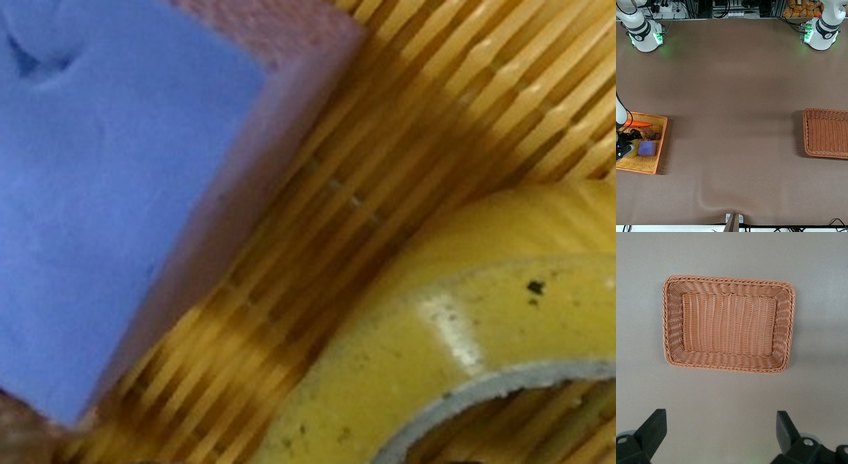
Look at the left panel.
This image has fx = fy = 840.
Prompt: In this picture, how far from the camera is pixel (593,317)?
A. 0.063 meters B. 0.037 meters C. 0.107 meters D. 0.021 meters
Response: C

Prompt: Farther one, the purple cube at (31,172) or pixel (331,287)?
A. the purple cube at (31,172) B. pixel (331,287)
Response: B

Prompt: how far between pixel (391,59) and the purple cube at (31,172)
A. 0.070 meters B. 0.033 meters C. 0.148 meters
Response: A

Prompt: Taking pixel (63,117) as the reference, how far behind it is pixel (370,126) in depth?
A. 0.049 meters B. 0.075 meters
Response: A

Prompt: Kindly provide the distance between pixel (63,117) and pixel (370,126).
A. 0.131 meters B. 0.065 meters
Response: B

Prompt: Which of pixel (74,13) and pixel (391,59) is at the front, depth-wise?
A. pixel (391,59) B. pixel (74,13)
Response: B

